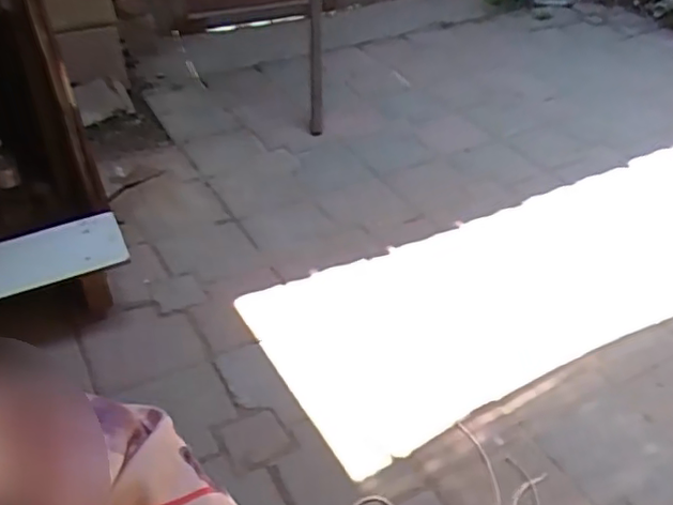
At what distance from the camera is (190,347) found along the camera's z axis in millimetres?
1266

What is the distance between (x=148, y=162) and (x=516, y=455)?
4.065 ft

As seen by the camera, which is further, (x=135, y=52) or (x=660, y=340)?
(x=135, y=52)

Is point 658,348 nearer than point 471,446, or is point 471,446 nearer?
point 471,446

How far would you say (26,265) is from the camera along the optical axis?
125.4 centimetres

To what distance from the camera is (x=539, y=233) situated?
166.7 centimetres

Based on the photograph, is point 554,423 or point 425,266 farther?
point 425,266

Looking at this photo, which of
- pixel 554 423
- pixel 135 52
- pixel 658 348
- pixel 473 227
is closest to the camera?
pixel 554 423

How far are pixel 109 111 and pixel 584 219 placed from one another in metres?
1.454

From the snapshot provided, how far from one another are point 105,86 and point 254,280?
3.246ft

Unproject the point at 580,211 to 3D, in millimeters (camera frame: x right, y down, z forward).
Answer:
(637, -108, 1685)

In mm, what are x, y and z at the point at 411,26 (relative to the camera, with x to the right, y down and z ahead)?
(311, -940, 2691)

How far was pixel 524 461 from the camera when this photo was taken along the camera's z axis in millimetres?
1043

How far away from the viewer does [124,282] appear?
4.626ft

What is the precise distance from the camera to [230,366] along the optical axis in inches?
46.89

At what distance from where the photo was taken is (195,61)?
228.3 centimetres

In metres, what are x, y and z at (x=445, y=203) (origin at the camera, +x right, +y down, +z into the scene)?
(0.280, -0.125, 1.661)

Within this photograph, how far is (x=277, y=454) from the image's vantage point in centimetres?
106.2

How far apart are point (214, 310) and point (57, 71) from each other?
567 millimetres

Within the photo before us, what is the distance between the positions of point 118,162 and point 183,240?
0.448 m

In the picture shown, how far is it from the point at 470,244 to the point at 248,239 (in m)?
0.539

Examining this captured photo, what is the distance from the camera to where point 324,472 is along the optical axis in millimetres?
1014

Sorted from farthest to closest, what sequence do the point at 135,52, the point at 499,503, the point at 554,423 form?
the point at 135,52, the point at 554,423, the point at 499,503
